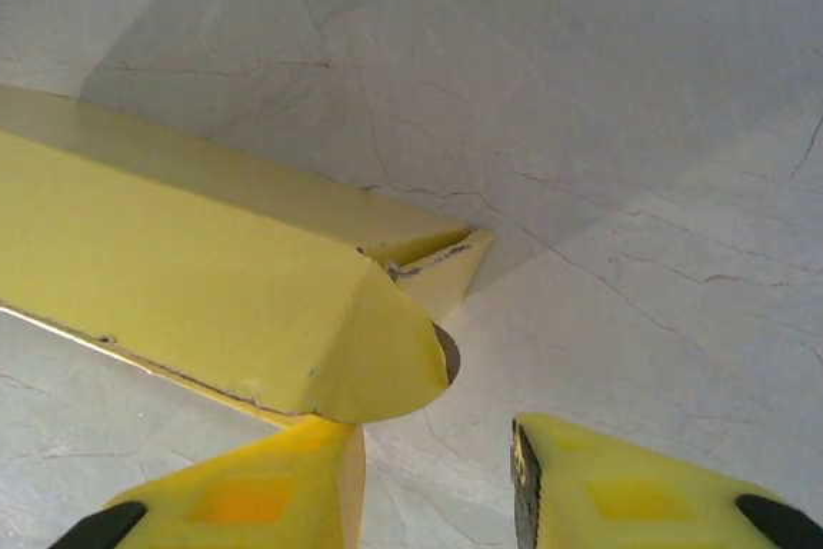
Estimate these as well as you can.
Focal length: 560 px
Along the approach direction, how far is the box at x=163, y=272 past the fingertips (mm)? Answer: 15 millimeters
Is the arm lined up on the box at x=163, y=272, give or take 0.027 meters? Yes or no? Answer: no
